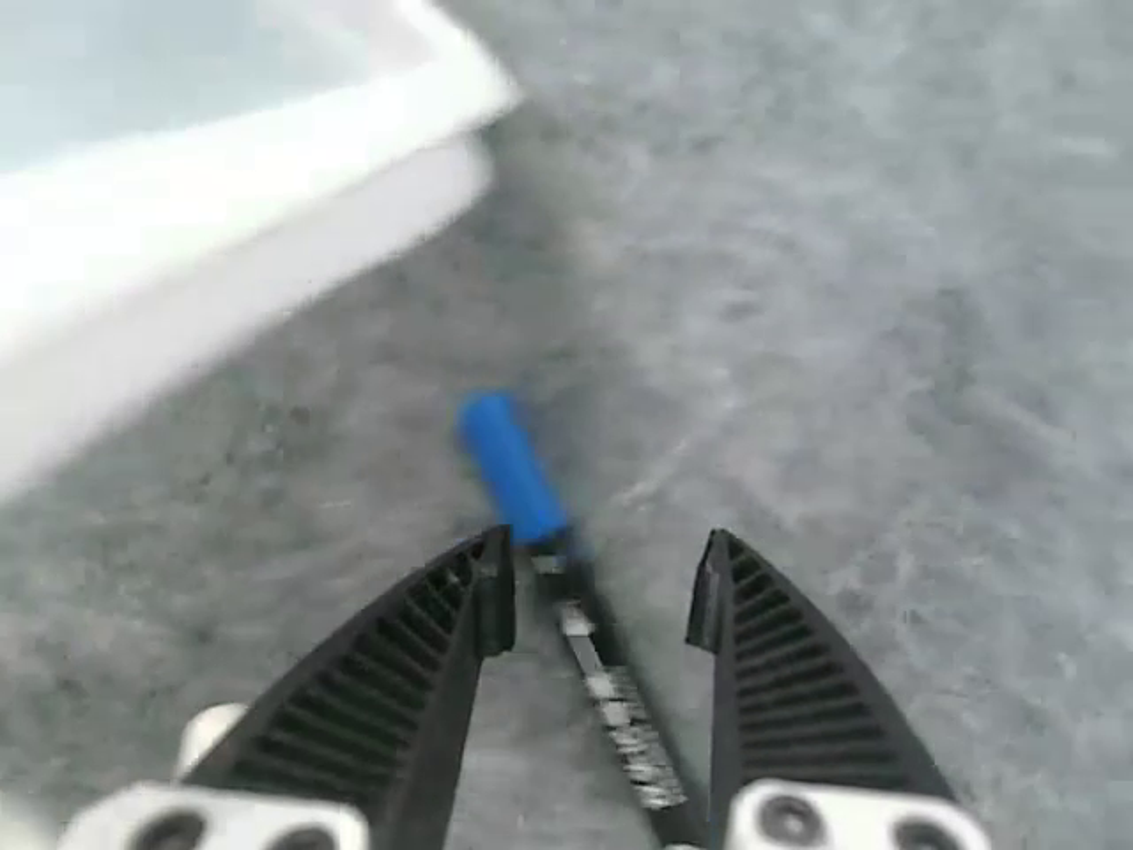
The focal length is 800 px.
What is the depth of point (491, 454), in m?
0.137
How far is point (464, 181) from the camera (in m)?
0.149
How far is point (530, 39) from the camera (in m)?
0.159
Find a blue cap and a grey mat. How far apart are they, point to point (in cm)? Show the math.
Blue cap: pixel (508, 466), depth ~ 13.6 cm
Grey mat: pixel (887, 266), depth ~ 16.1 cm
Gap in the image plane ~ 8.4 cm
Depth gap = 16.1 - 13.6 = 2.5 cm
Straight-line distance = sqrt(gap in the image plane**2 + depth gap**2) = sqrt(8.4**2 + 2.5**2) = 8.8 cm
